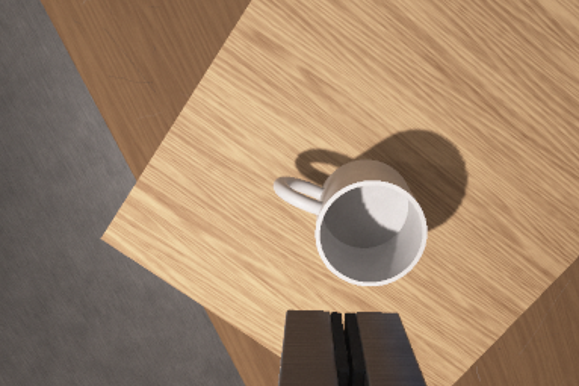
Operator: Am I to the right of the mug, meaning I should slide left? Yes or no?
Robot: no
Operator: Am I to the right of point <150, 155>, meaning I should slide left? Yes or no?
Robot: yes
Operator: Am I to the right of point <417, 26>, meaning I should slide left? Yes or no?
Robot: no
